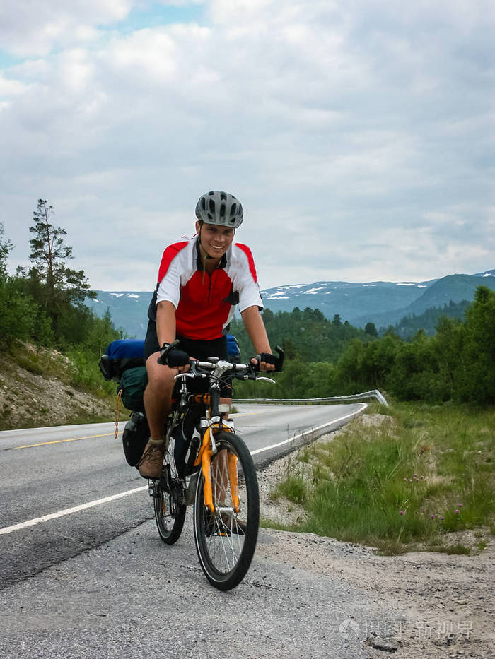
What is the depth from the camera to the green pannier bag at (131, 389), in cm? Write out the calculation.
Edge pixels: (140, 365), (134, 412)
True size parallel to the image plane ≈ 33.2 cm
Size in the image = √((140 - 134)² + (412 - 365)²) = 47 px
Focal length ≈ 610 px
Depth = focal length · true size / size in the image = 610 · 33.2 / 47 = 430.9 cm
